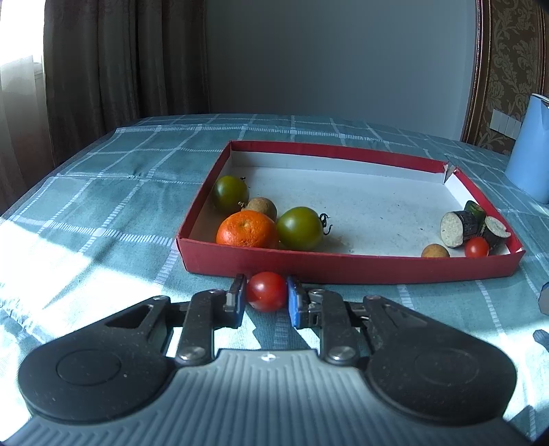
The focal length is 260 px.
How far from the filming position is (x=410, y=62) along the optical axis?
80.9 cm

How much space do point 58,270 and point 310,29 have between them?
118.6 cm

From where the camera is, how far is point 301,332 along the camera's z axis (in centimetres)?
14.3

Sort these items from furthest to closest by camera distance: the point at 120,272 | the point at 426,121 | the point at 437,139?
the point at 426,121 → the point at 437,139 → the point at 120,272

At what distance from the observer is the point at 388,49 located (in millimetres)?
819

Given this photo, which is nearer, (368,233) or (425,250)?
(425,250)

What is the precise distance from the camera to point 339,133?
475mm

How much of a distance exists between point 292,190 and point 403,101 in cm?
98.4

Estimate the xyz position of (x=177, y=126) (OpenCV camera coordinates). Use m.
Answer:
(-0.181, -0.182, 0.463)

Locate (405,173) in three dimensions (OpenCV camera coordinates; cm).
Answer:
(18.5, -6.1, 30.8)

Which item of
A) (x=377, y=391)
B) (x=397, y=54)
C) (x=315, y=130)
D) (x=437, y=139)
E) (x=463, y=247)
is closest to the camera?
(x=377, y=391)

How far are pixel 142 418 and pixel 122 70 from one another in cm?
90.7

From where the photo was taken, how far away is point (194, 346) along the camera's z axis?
64 millimetres

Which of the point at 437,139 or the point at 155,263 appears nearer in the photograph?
the point at 155,263

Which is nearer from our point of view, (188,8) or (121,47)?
(121,47)

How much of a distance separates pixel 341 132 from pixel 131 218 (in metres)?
0.42

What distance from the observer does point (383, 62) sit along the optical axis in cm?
86.1

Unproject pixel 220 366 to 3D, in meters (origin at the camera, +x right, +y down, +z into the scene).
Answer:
(-0.012, 0.037, 0.055)

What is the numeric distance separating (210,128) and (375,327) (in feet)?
1.51

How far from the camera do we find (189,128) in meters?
0.46

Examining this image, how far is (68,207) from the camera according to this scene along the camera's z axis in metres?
0.24

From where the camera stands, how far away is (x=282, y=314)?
0.15 metres

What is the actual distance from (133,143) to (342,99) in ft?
3.04
